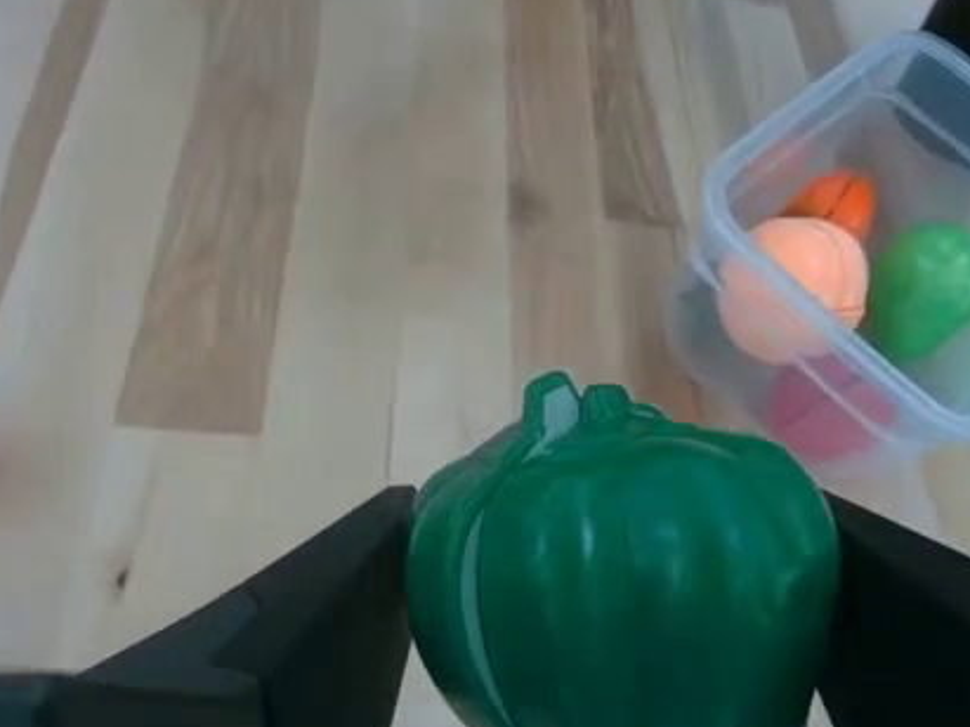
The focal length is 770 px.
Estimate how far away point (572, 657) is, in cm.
6.9
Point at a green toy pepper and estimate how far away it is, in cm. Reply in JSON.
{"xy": [624, 555], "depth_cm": 6.9}
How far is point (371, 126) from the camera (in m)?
0.333
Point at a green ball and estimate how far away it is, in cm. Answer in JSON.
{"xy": [933, 284], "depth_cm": 31.5}
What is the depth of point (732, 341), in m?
0.271
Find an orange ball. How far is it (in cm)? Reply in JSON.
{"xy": [817, 253], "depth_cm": 25.7}
